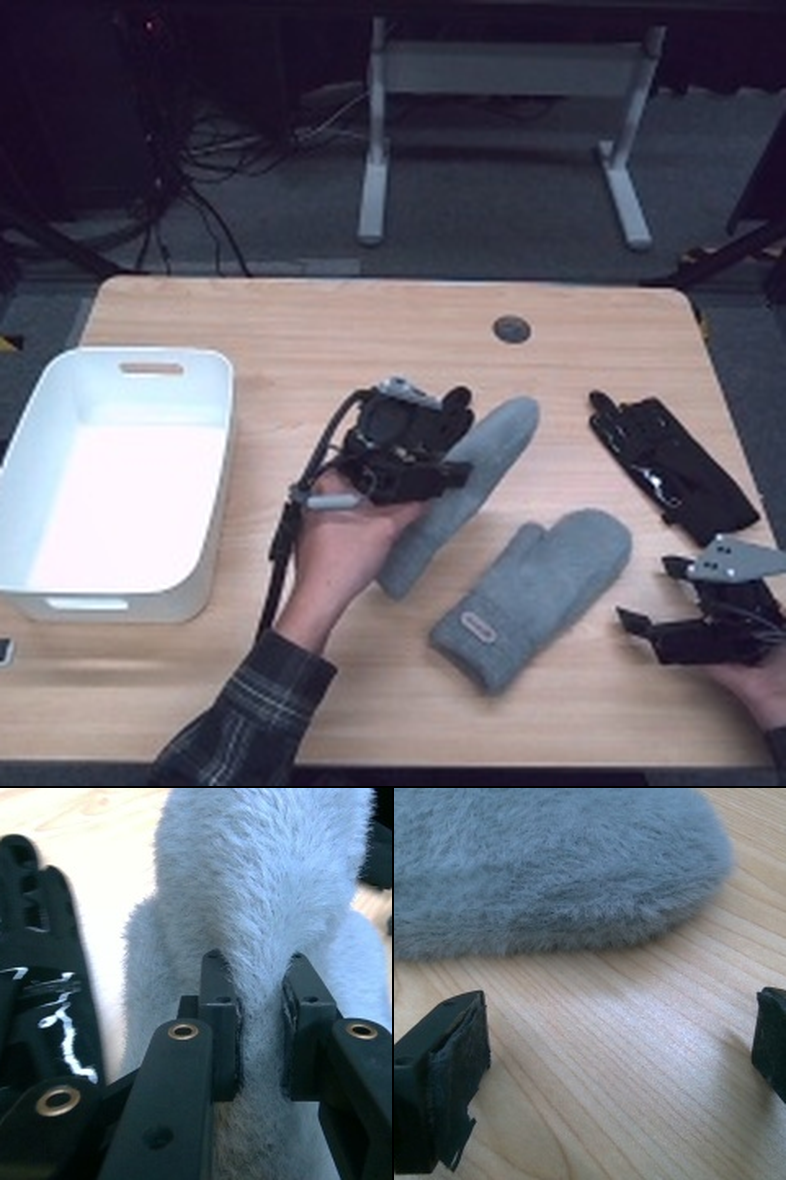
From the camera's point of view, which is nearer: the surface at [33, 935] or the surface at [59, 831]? I'd say the surface at [33, 935].
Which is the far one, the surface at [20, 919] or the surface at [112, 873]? I'd go with the surface at [112, 873].
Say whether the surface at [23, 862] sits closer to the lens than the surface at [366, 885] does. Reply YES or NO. YES.
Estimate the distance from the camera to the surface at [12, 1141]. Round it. It's roughly 5 centimeters from the lens.
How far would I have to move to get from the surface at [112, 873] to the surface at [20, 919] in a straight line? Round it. About 8 centimeters, straight-line.
